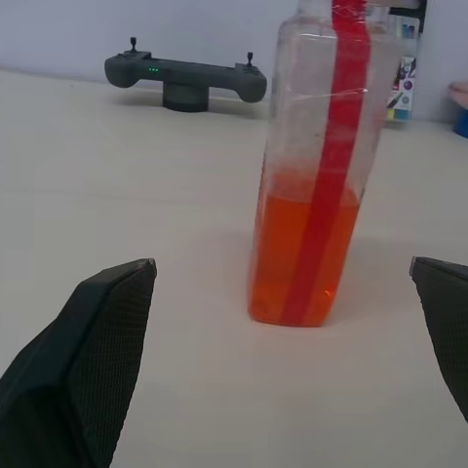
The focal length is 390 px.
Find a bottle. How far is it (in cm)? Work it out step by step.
Pixel: (320, 166)
Endpoints: (265, 146), (371, 168)
Apparent size = sqrt((371 - 265)^2 + (168 - 146)^2) = 108 px
Real size ≈ 4.3 cm
Depth = focal length * real size / apparent size = 390 * 4.3 / 108 = 15.5 cm
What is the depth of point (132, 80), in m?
0.50
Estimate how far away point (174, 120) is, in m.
0.48
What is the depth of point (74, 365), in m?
0.06
